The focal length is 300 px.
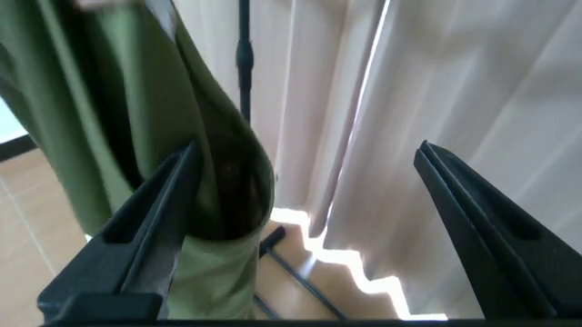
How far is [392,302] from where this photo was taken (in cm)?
94.0

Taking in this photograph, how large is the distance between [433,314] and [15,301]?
1.309m

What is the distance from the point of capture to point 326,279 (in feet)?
3.217

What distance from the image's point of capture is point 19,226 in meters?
1.098

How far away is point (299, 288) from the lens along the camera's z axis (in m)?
0.972

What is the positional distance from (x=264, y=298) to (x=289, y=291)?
8.5 cm

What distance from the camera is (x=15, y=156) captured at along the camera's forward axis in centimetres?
131.1

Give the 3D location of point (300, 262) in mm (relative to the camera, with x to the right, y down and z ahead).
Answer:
(37, 339, 1026)

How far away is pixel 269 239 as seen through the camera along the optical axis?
3.515 feet

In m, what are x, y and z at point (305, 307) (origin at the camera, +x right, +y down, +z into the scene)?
(0.048, 0.453, 0.933)

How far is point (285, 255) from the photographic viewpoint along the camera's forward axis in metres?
1.040

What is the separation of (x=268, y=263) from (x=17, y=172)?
46.24 inches

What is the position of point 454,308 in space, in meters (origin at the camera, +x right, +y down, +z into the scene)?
(0.443, 0.389, 0.791)

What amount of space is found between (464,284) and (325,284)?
407 millimetres

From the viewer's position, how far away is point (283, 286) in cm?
97.2

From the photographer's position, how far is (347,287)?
0.966 meters
